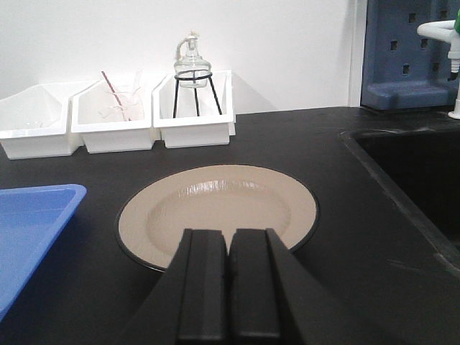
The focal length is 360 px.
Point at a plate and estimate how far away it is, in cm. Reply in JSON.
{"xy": [224, 198], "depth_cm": 46.7}
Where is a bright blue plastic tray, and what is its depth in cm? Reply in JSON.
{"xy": [36, 213], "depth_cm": 51.4}
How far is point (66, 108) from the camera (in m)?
0.70
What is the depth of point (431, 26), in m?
0.63
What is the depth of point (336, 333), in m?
0.07
